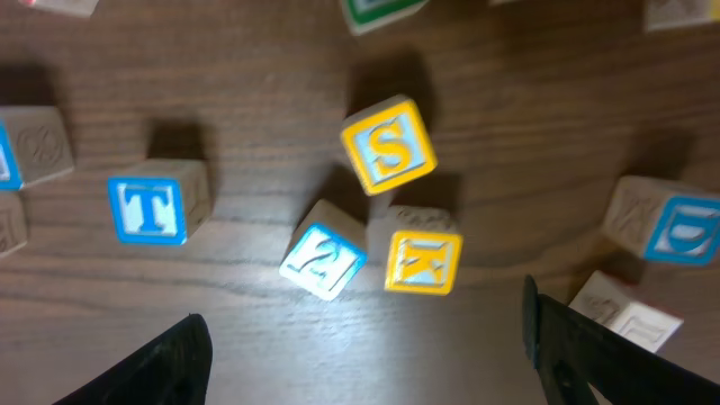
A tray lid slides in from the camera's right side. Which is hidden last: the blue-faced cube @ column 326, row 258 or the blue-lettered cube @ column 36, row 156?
the blue-lettered cube

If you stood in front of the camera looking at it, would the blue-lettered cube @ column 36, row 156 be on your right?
yes

